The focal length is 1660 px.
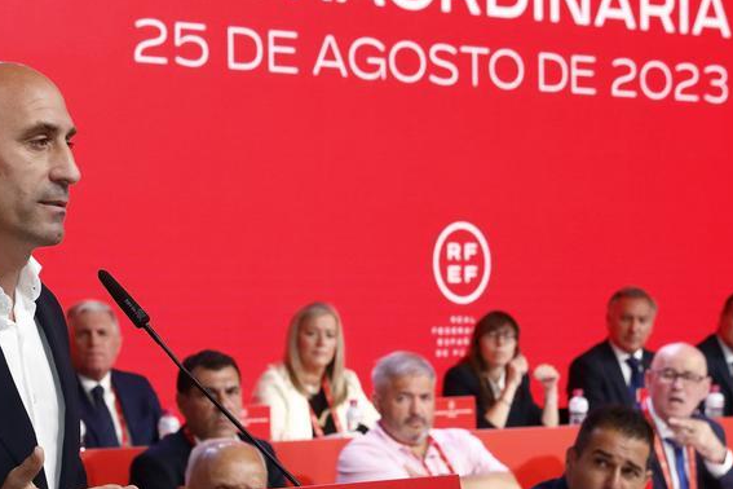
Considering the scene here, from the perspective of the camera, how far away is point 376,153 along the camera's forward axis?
8109 millimetres

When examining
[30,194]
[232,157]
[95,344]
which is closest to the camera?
[30,194]

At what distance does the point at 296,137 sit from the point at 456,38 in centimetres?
104

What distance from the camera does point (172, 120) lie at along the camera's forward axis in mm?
7525

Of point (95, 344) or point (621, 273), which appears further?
point (621, 273)

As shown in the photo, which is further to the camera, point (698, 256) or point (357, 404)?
point (698, 256)

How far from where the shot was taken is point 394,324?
808 cm

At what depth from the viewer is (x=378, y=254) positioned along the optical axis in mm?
8063

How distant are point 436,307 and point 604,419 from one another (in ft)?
15.2

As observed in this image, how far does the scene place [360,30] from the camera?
8.07 metres

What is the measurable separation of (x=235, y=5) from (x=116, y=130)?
852 millimetres

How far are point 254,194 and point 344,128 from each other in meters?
0.60

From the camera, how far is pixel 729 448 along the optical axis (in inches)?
247

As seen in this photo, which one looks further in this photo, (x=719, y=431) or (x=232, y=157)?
(x=232, y=157)

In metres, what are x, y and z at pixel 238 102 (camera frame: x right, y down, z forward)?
(-0.59, -0.65, 7.72)

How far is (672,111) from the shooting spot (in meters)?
9.02

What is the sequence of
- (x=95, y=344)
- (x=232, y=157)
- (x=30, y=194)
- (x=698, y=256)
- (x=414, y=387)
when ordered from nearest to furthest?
(x=30, y=194)
(x=414, y=387)
(x=95, y=344)
(x=232, y=157)
(x=698, y=256)

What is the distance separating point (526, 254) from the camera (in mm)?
8536

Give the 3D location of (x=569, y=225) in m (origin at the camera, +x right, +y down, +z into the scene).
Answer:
(1.05, -0.10, 8.68)

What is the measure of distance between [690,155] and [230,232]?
9.20 feet

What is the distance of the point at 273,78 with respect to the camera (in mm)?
7831

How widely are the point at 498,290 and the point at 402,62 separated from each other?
124cm

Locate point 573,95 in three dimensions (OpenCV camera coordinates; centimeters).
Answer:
(107, -77, 871)
